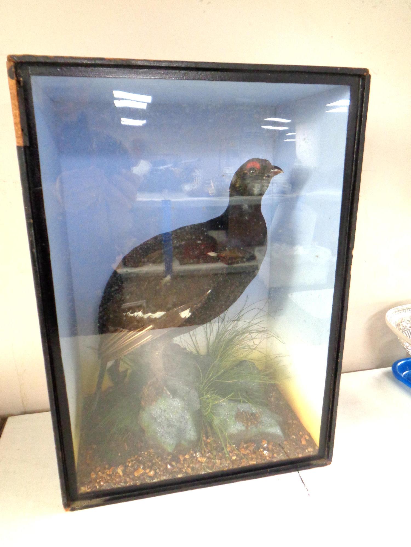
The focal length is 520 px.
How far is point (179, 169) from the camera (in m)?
0.770
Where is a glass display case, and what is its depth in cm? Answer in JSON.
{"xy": [189, 262], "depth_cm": 80.1}
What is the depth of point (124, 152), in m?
0.745
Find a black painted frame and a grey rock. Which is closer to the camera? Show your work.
Black painted frame: pixel (43, 262), depth ~ 71.9 cm
Grey rock: pixel (247, 422), depth ~ 91.2 cm
Compare the depths: 71.9 < 91.2
Closer: black painted frame
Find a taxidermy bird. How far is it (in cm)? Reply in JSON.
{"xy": [184, 275], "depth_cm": 80.2}
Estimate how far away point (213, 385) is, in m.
0.887
